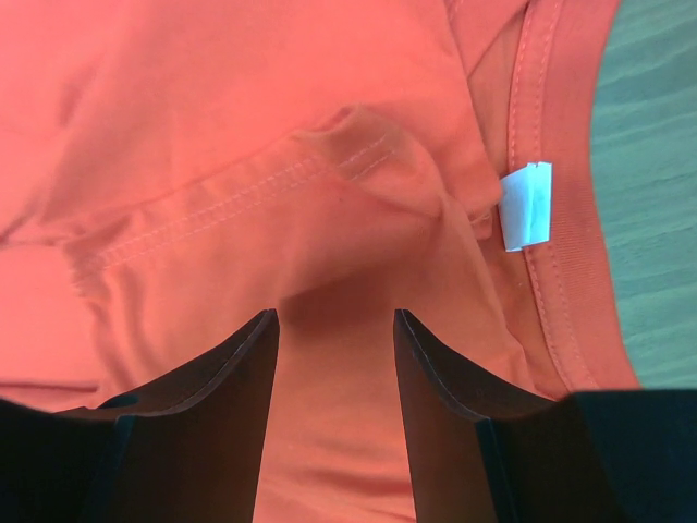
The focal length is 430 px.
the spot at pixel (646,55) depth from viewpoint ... 148 millimetres
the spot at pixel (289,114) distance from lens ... 163 millimetres
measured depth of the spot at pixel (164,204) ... 175 millimetres
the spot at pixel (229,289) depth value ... 181 millimetres
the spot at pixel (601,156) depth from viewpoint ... 156 millimetres
